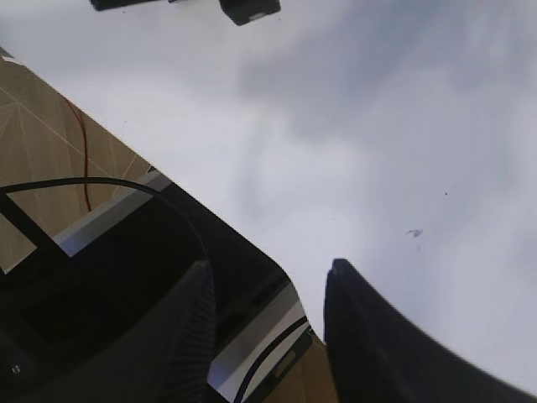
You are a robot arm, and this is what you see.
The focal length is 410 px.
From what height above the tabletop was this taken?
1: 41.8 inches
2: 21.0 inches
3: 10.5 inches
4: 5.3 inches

3

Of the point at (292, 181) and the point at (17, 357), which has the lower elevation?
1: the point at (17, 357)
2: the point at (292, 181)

2

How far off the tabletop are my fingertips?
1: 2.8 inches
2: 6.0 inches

2

